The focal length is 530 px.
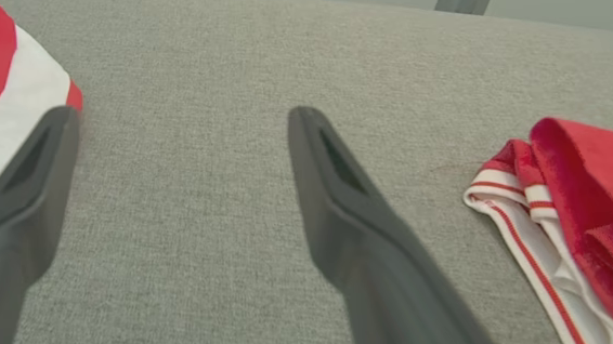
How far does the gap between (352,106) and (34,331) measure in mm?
214

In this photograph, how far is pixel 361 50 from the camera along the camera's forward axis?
15.42 inches

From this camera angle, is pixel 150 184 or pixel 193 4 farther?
pixel 193 4

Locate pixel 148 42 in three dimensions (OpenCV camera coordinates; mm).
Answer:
(-106, -88, 347)

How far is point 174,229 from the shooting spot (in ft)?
0.770

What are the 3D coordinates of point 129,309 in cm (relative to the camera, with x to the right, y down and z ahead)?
(-6.8, 5.5, 20.5)

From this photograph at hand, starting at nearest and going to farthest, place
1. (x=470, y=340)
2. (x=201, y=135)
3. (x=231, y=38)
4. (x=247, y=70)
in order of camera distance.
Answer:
(x=470, y=340) → (x=201, y=135) → (x=247, y=70) → (x=231, y=38)

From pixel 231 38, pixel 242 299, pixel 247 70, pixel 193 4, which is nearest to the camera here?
pixel 242 299

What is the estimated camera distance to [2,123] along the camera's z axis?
0.219 meters

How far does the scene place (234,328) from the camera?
8.31 inches

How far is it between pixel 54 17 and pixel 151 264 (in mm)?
239

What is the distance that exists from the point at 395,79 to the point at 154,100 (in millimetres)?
159

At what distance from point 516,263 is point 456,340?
0.210 meters

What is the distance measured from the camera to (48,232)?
7.9cm

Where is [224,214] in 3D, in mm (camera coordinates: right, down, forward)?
(-37, 20, 246)

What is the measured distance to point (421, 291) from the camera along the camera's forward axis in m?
0.074

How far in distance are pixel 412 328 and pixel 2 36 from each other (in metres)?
0.311

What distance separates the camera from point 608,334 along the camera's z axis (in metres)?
0.249

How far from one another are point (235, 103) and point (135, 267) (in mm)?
126

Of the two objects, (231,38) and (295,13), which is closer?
(231,38)

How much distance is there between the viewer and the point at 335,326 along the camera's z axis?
223mm

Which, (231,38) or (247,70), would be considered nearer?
(247,70)

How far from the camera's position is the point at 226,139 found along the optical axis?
28.4 cm
